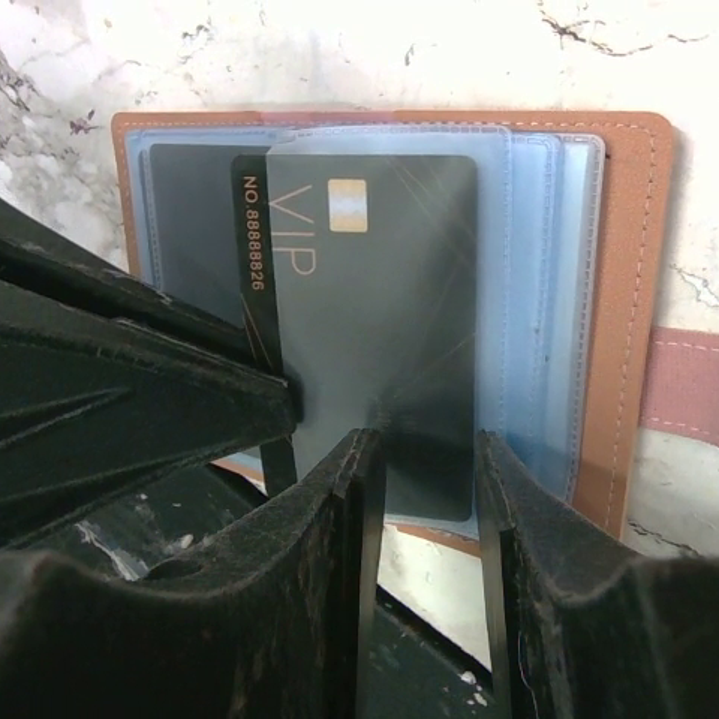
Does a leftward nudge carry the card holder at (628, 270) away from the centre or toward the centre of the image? Toward the centre
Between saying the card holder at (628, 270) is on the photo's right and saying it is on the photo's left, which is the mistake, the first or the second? The second
